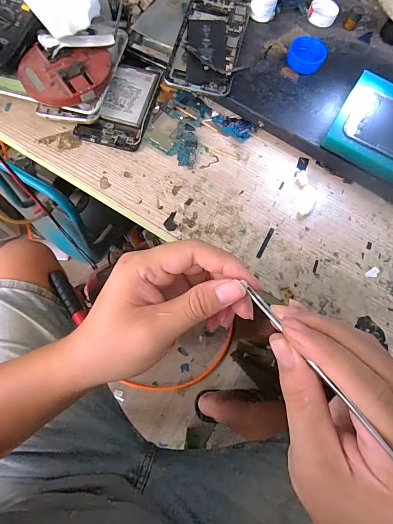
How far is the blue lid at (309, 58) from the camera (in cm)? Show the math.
Edge pixels: (286, 56), (327, 56)
Real span ≈ 4.6 cm
Span in pixels = 327 − 286 = 41 px
Focal length ≈ 320 px
Depth = focal length × real span / span in pixels = 320 × 4.6 / 41 = 35.9 cm
